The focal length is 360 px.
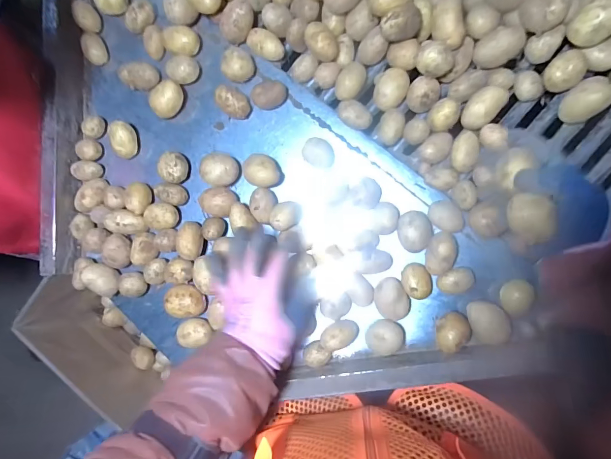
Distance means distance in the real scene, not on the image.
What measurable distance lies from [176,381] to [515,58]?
0.547 meters

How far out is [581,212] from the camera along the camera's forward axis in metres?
0.315

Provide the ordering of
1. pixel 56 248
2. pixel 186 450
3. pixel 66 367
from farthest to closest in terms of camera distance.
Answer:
pixel 66 367, pixel 56 248, pixel 186 450

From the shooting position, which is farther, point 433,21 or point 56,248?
point 56,248

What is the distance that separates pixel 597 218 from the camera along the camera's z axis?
31.0 cm

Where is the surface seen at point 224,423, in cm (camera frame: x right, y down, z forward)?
(-7.8, 18.6, 34.3)

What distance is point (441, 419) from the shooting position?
397mm

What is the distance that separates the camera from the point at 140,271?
522 mm

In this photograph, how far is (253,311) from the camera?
1.350 ft

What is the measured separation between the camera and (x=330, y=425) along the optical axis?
36.3cm

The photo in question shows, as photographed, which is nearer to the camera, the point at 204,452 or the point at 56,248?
the point at 204,452

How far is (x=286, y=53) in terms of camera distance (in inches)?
20.49

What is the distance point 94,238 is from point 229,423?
0.335m

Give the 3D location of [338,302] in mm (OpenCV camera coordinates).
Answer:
(43, 94, 464)

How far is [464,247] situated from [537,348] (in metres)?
0.140

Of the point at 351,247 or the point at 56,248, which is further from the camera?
the point at 56,248

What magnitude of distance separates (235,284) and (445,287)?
0.264m

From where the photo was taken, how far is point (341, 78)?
475 mm

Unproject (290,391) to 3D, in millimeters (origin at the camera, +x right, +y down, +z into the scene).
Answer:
(-18, 201, 443)

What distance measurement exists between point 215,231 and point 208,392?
21.8 centimetres

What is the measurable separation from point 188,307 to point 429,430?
328 millimetres

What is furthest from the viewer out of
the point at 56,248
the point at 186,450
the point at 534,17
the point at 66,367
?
the point at 66,367

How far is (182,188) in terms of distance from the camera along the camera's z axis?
20.67 inches
